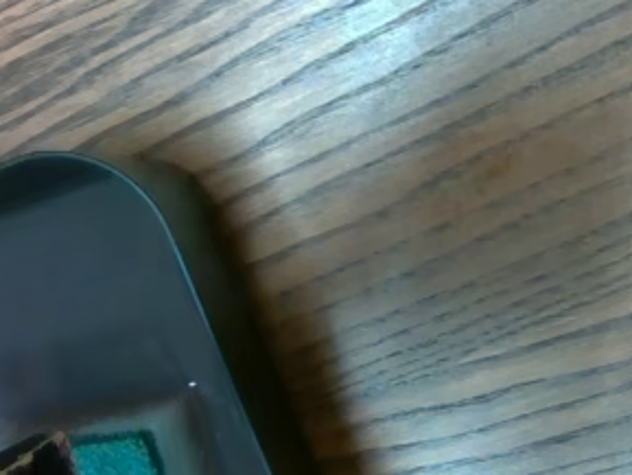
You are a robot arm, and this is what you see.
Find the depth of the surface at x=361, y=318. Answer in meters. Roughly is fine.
0.20 meters
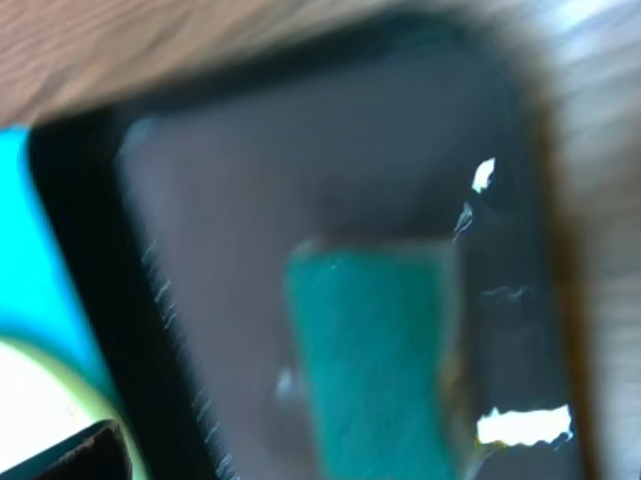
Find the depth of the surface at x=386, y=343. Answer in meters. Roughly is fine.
0.18 meters
